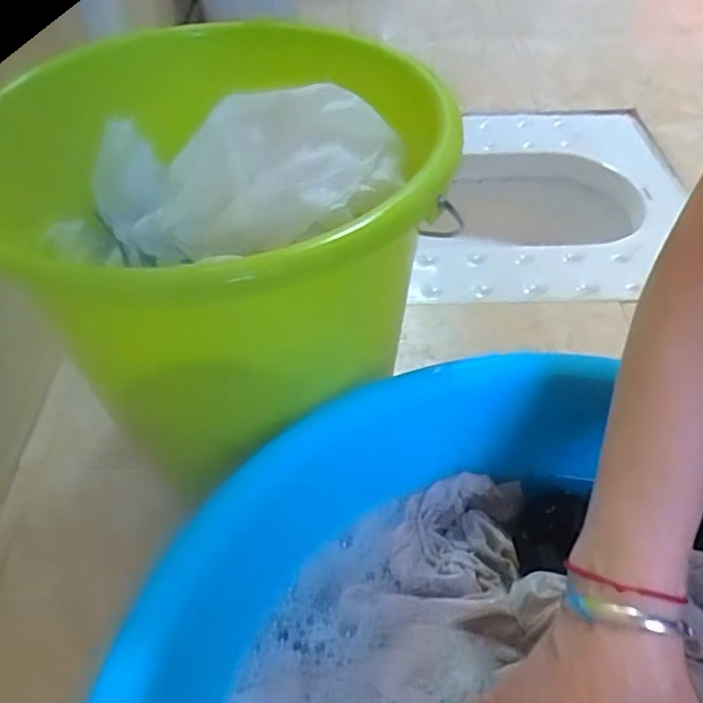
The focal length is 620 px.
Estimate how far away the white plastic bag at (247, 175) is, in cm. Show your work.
Opposite edges: (45, 232), (404, 161)
Physical size ≈ 26.3 cm
Apparent size = √((404 - 45)² + (232 - 161)²) = 366 px
Depth = focal length × physical size / apparent size = 620 × 26.3 / 366 = 44.6 cm
